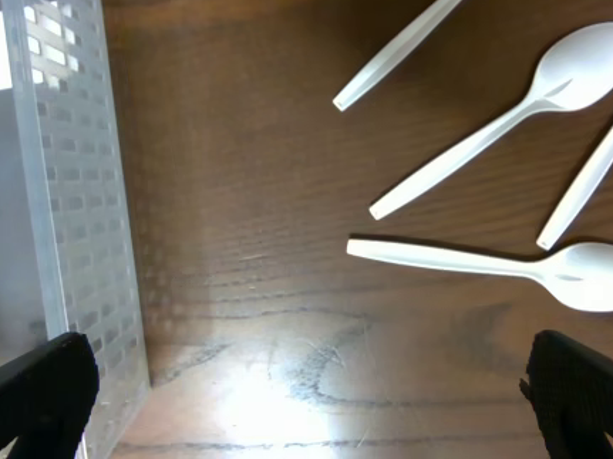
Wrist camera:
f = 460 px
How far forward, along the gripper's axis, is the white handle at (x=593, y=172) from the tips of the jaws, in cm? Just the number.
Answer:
16
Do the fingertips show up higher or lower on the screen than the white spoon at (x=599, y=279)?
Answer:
lower
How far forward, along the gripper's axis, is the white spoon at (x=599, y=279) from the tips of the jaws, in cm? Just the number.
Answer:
14
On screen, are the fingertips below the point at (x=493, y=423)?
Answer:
no
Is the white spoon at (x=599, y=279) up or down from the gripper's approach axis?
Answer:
down
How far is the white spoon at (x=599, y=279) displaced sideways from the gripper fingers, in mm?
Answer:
right: 158
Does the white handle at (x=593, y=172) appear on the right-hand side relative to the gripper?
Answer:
yes
